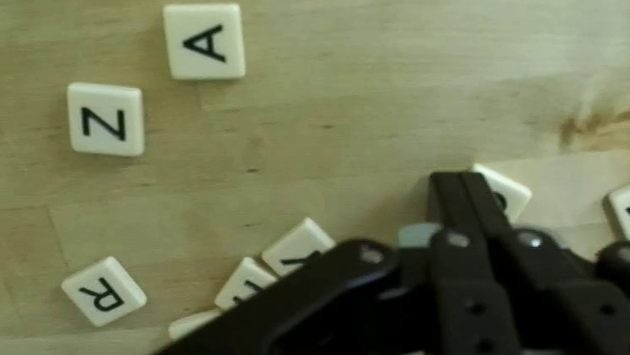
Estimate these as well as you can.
the surface at (10,153) z distance from camera (cm) = 17.7
the surface at (444,184) range from camera (cm) = 15.7
the surface at (109,157) z distance from camera (cm) = 17.6
